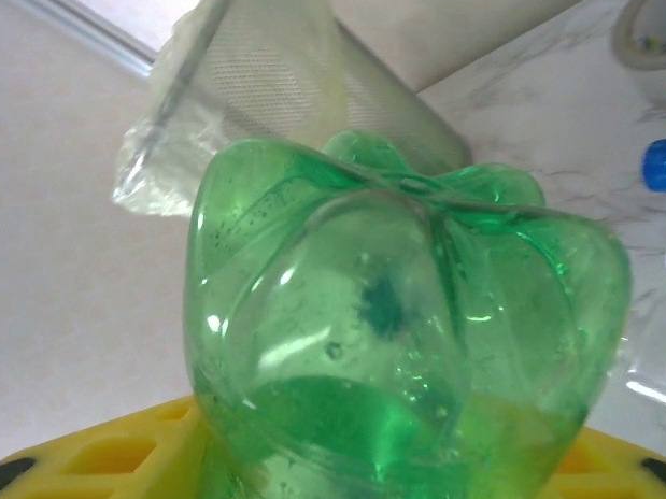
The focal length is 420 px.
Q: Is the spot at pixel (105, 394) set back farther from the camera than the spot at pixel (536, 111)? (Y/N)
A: Y.
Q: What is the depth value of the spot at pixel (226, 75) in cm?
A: 27.0
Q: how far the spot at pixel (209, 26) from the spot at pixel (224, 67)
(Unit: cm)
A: 2.5
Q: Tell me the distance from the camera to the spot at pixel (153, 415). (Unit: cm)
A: 7.8
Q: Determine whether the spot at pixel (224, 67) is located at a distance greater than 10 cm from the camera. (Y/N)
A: Y.
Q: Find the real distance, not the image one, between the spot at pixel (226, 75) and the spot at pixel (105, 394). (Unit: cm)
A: 56.6
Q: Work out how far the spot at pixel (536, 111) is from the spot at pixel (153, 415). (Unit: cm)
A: 42.5
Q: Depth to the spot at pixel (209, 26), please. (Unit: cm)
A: 26.0
